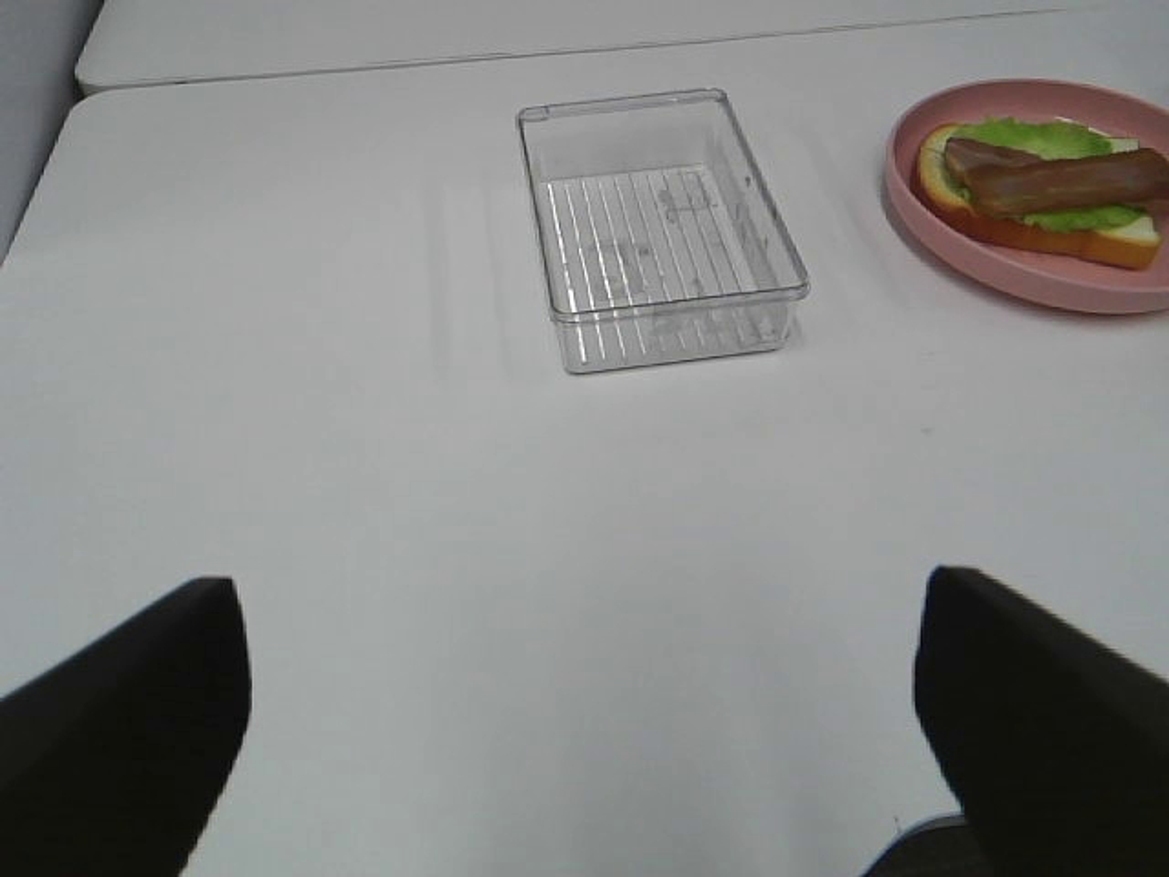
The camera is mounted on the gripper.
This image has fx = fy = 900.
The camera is 14 in above the table.
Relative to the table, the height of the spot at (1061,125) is 1 in.
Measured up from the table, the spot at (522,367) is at 0 in.
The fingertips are 10 in off the table.
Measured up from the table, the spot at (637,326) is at 1 in.
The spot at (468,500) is 0 in above the table.
